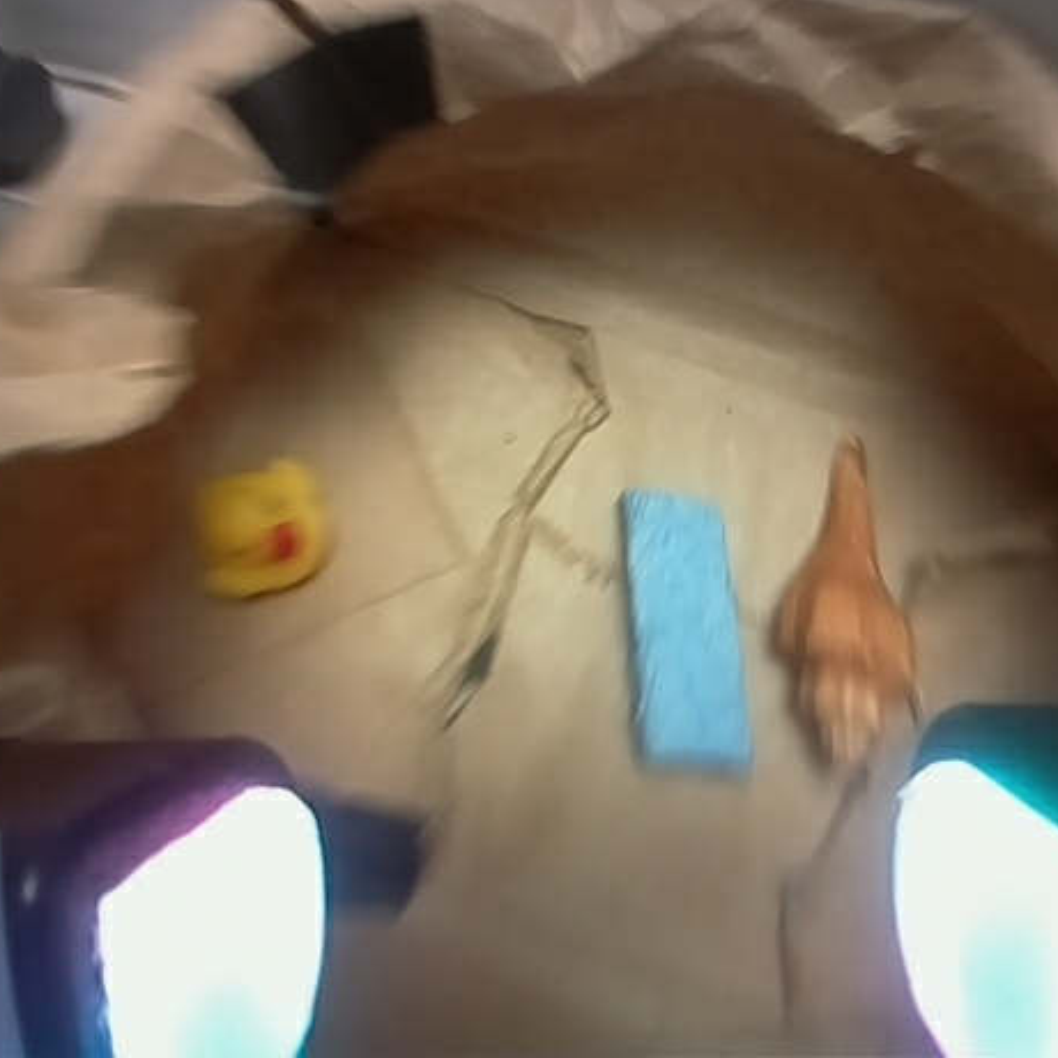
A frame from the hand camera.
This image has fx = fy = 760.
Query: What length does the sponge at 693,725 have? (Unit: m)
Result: Best guess, 0.071 m.
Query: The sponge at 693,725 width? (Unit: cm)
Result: 2.7 cm or so.
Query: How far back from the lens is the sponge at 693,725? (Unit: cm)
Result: Looks like 18.7 cm.
